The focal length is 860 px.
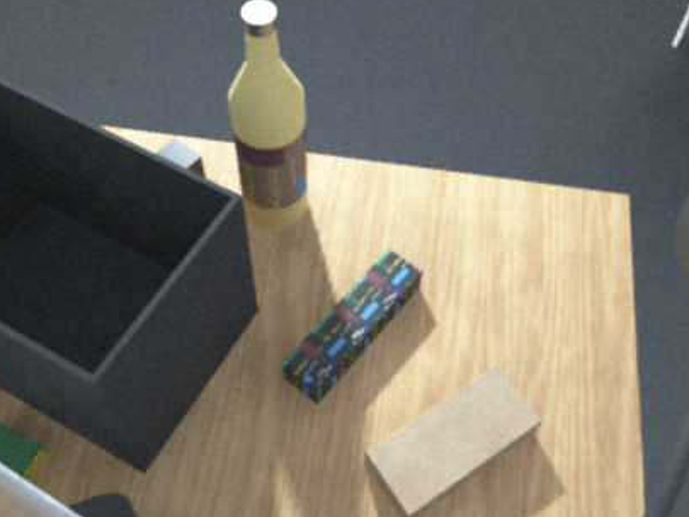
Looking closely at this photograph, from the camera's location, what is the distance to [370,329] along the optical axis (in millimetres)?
895

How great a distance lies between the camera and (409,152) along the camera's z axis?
216.6 centimetres

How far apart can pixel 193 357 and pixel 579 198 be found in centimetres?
49.9

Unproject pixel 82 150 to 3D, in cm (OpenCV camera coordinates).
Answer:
(-25.2, -10.5, 84.0)

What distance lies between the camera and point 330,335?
35.07 inches

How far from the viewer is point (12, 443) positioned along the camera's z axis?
835 mm

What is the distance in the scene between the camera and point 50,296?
0.948 meters

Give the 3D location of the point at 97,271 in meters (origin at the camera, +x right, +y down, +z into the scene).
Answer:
(-0.270, 0.013, 0.965)

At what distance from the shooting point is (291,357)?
878 millimetres

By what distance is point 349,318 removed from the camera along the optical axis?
2.956 feet

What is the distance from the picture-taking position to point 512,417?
0.848m

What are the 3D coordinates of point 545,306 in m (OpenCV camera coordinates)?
(0.223, 0.054, 0.952)

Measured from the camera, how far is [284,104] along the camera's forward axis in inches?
32.77
